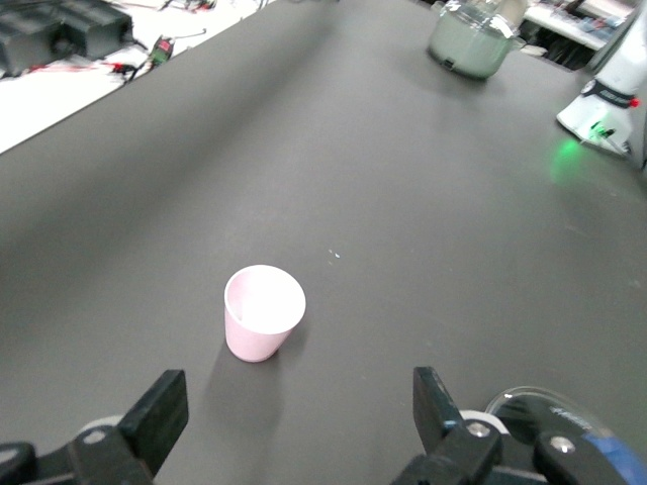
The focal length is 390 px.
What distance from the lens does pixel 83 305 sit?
398mm

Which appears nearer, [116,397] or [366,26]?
[116,397]

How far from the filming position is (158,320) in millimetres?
411

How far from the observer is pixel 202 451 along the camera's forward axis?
1.131ft

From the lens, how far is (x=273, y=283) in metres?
0.399

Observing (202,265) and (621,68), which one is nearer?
(202,265)

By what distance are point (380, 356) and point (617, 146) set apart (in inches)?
43.55

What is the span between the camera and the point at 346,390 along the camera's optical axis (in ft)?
1.387

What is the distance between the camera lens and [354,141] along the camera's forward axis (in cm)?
76.5

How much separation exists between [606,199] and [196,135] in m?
0.939

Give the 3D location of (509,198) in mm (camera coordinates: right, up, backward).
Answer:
(374, 99, -801)

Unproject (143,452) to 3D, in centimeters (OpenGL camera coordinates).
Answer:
(-5.5, -6.2, -11.7)

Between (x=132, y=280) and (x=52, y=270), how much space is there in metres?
0.080

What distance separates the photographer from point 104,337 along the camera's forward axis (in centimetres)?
38.3

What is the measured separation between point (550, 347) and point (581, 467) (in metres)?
0.543

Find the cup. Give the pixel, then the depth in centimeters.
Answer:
(264, 314), 41.4 centimeters

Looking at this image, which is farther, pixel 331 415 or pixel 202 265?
pixel 202 265

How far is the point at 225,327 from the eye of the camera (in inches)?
15.31
